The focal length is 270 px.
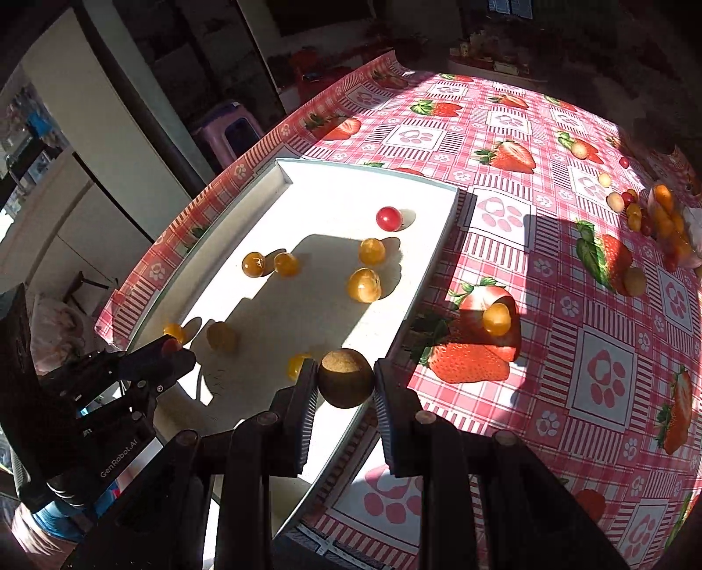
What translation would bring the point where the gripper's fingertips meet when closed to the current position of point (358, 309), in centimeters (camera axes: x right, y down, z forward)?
(1.0, -2.9, 6.7)

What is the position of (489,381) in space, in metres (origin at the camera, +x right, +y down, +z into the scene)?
(0.095, 0.053, 0.152)

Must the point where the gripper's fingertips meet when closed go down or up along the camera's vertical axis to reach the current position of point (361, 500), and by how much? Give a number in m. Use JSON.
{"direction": "down", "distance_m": 0.088}

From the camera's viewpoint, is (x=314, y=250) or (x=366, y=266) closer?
(x=366, y=266)

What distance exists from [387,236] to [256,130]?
140.2cm

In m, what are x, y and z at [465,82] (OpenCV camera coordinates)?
(0.264, -0.471, 0.398)

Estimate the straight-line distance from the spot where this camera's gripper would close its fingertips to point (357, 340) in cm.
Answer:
5.7

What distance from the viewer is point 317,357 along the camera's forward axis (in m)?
0.185

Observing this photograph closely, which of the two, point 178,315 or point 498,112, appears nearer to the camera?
point 178,315

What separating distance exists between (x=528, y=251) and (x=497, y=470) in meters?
0.201

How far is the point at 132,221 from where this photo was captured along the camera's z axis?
91.6cm

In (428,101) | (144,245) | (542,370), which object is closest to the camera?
(542,370)

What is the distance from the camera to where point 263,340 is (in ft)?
0.660

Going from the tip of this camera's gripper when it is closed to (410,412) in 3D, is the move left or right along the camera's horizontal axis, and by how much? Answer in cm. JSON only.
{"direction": "right", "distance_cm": 2.0}

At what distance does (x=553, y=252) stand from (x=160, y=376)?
12.71 inches

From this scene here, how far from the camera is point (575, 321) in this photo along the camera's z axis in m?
0.150

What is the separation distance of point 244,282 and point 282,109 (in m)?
2.036

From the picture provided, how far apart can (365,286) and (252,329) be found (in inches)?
3.87

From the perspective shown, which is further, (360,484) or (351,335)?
(351,335)

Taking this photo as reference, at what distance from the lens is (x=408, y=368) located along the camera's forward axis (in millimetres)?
170

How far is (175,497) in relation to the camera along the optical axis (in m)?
0.040

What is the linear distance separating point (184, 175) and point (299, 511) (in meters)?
1.338

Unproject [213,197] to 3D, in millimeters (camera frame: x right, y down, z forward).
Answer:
(-146, -114, 262)

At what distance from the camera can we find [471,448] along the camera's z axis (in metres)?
0.063

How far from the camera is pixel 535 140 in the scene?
262 mm

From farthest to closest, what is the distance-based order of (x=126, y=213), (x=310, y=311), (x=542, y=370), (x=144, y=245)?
(x=144, y=245)
(x=126, y=213)
(x=310, y=311)
(x=542, y=370)

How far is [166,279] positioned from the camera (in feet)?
0.795
